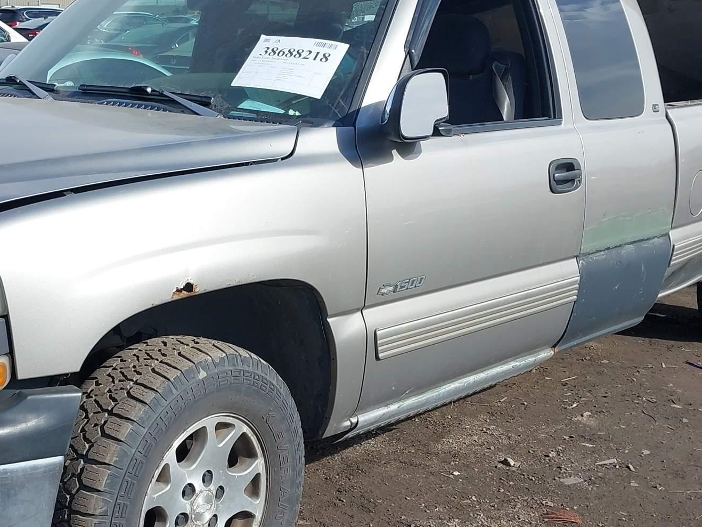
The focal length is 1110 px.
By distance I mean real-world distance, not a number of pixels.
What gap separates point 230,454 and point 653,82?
8.92 feet

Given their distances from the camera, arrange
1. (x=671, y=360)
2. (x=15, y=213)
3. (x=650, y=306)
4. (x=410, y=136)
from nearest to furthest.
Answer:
(x=15, y=213) < (x=410, y=136) < (x=650, y=306) < (x=671, y=360)

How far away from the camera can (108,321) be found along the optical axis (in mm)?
2509

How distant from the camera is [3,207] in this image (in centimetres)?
240

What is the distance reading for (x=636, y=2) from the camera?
17.6 ft

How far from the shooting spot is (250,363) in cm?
288

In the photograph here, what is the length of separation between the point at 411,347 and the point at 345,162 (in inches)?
26.0

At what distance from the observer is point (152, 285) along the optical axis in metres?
2.61

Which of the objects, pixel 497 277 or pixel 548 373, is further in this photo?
pixel 548 373

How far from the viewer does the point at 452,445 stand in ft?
15.0

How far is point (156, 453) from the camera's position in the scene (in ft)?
8.57

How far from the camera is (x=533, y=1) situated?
4291 millimetres

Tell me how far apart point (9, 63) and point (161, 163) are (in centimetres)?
165

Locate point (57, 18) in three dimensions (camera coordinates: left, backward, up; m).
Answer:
(1.18, -4.40, 0.99)

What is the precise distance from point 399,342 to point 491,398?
181cm

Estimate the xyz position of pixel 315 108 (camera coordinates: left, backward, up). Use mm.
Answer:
(111, -3388, 468)

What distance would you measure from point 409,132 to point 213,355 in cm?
95

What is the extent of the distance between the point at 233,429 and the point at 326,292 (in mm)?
500

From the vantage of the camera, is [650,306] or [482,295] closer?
[482,295]

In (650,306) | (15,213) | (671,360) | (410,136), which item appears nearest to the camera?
(15,213)

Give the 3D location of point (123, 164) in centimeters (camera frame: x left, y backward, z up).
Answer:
(57, -274, 25)

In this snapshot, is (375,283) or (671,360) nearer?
(375,283)

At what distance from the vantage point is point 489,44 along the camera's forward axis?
14.7ft
